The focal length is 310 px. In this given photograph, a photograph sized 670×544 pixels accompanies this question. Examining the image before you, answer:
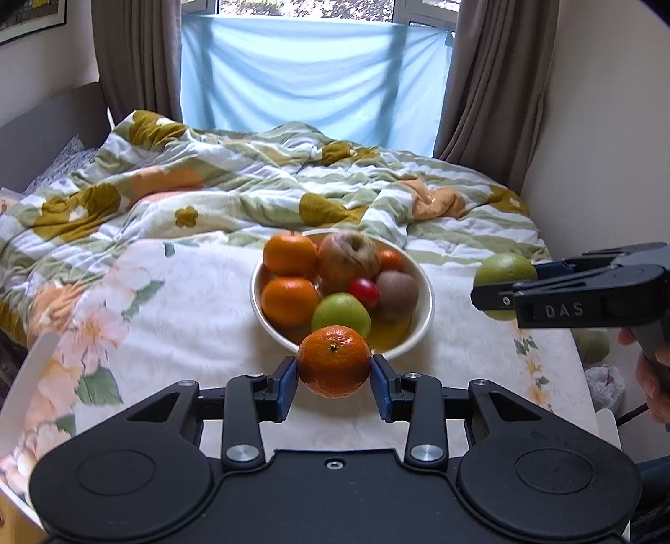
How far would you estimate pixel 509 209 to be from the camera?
926 mm

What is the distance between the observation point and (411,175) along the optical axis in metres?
0.935

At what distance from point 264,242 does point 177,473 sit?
674 mm

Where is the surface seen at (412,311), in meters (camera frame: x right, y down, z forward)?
(0.079, 0.020, 0.311)

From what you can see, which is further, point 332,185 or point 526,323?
point 332,185

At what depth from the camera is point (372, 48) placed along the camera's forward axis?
1.062m

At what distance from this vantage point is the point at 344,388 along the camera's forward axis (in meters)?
0.128

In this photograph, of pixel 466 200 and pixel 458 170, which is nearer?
pixel 466 200

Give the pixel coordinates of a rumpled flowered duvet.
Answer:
(251, 188)

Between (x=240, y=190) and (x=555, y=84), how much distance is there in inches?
50.12

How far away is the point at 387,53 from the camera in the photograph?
3.518 feet

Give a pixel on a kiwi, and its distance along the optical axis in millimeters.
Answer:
(398, 293), 310 millimeters

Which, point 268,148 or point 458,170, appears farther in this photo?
point 458,170

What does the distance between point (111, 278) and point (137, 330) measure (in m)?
0.111

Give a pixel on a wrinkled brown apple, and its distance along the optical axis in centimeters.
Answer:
[349, 255], 31.1 centimeters

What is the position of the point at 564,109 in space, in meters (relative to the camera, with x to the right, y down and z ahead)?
(0.868, -0.689, 0.782)

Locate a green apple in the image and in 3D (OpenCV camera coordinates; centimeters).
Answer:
[341,316], at (0.5, 2.1, 27.1)

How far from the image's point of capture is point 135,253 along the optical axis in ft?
1.232

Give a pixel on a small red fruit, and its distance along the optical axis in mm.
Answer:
[364, 291], 297 mm

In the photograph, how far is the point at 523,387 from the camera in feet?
0.930

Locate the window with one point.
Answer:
(313, 74)

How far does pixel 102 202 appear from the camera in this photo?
731 mm

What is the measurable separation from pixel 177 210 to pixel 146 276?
1.387 feet
